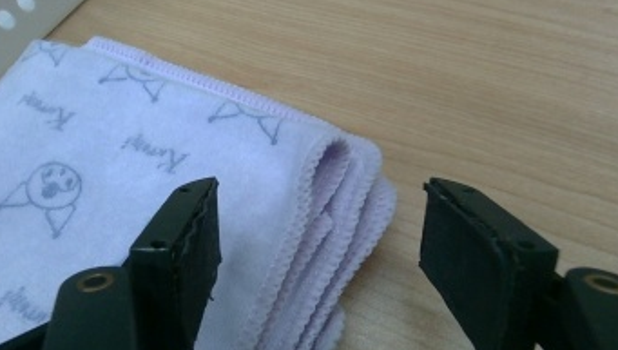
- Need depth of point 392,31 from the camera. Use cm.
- 18.8 centimeters.
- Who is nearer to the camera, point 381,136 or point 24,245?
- Point 24,245.
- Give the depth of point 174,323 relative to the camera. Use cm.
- 6.7 centimeters.
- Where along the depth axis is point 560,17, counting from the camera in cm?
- 18.1 centimeters.
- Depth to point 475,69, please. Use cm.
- 17.0 centimeters.
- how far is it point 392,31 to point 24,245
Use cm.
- 17.2 centimeters.
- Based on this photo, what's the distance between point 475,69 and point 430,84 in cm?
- 2.0 centimeters.
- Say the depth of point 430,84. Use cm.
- 16.8 centimeters.
